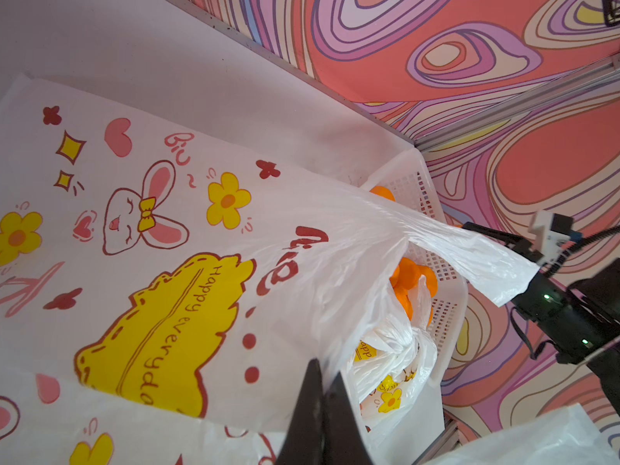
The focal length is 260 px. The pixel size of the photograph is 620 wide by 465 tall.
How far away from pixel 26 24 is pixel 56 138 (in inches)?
4.83

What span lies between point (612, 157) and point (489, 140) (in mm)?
233

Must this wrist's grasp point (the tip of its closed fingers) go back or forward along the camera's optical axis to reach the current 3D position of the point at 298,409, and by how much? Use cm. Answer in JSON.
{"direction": "back", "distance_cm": 2.4}

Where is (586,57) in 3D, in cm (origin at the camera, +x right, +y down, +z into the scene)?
(55.5, -33.0, 49.6)

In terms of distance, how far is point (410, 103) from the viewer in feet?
2.049

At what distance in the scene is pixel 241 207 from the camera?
0.209 meters

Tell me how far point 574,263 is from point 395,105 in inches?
19.81

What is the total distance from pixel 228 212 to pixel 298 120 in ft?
1.022

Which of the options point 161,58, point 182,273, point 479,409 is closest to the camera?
point 182,273

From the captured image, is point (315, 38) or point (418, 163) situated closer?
point (315, 38)

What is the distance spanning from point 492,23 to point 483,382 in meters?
0.722

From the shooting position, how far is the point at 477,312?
0.652m

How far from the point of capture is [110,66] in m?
0.281

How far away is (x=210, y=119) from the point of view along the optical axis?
1.143ft

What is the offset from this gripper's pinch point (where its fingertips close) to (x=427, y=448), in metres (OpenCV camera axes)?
(0.259, 0.403, 0.481)

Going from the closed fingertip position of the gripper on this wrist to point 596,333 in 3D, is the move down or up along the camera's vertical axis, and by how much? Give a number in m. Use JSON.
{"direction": "down", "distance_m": 0.072}

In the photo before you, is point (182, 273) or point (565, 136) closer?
point (182, 273)

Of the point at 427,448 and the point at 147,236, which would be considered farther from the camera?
the point at 427,448

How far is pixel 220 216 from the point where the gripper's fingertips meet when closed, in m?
0.145

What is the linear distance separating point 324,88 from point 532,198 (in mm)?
533

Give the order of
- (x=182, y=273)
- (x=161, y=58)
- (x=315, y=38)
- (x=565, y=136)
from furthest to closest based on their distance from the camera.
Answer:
(x=565, y=136)
(x=315, y=38)
(x=161, y=58)
(x=182, y=273)

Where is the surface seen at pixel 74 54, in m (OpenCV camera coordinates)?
(-0.233, -0.166, 0.264)

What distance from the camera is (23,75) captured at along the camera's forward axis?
0.779 ft

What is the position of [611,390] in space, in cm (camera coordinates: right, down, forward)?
(35.6, 17.5, 29.6)

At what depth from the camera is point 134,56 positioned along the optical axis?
29.7cm

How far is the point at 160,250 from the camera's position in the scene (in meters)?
0.195

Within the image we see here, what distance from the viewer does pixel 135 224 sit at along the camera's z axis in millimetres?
201
